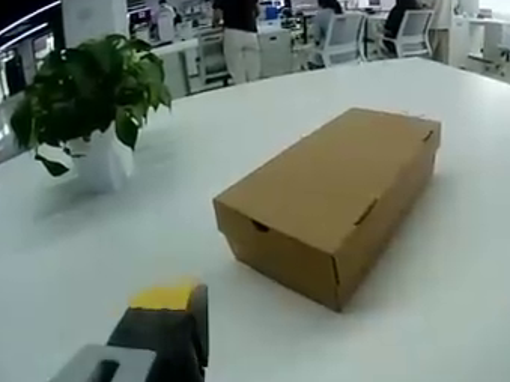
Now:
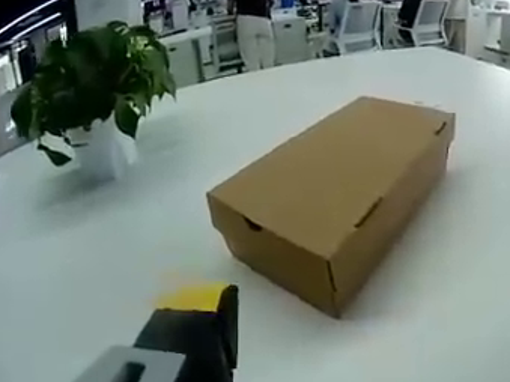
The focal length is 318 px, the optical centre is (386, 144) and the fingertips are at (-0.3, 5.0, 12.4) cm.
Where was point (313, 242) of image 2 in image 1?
[318, 240]
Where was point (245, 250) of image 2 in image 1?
[248, 252]
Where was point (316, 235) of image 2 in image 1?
[320, 234]
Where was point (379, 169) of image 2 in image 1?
[373, 174]
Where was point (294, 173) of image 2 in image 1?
[294, 179]
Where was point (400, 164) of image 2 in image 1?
[392, 170]
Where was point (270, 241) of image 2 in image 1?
[276, 241]
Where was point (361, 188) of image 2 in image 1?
[358, 191]
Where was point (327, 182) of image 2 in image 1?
[326, 187]
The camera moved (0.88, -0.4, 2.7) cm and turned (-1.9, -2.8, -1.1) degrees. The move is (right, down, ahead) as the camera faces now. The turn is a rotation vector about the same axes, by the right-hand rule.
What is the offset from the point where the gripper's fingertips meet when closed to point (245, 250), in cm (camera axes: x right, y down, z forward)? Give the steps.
Same point in image 1: (248, 252)
Lens distortion: large, but it has little effect on this depth
With the camera's turn undone = (248, 252) rotated by (1.9, 2.8, 1.1) degrees = (266, 236)
Shift in x = 266 - 245 = 21 px
Pixels from centre = 266 - 386 = -120 px
Depth = (focal length * move right - pixels from centre * move ahead) / shift = (318 * 0.88 - (-120) * 2.7) / 21 = (279.84 - (-324)) / 21 = 603.84 / 21 = 28.8 cm
Right of the camera: about -14.3 cm
Down from the camera: about 10.8 cm
From the fingertips = (right, down, depth) - fingertips = (-14.3, 10.8, 28.8) - (-0.3, 5.0, 12.4) = (-14.0, 5.8, 16.4) cm
Is that point where the fingertips would close? no
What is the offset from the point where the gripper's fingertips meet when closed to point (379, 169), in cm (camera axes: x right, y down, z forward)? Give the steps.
Same point in image 1: (373, 174)
Lens distortion: small
With the camera's turn undone = (373, 174) rotated by (1.9, 2.8, 1.1) degrees = (388, 163)
Shift in x = 388 - 379 = 9 px, too small to triangulate
Depth: about 31.9 cm
Right of the camera = (x - centre x) * depth / focal length = (379 - 386) * 31.9 / 318 = -0.7 cm
Down from the camera = (y - centre y) * depth / focal length = (169 - 144) * 31.9 / 318 = 2.5 cm
From the fingertips = (right, down, depth) - fingertips = (-0.7, 2.5, 31.9) - (-0.3, 5.0, 12.4) = (-0.4, -2.5, 19.5) cm
Is that point where the fingertips would close? no
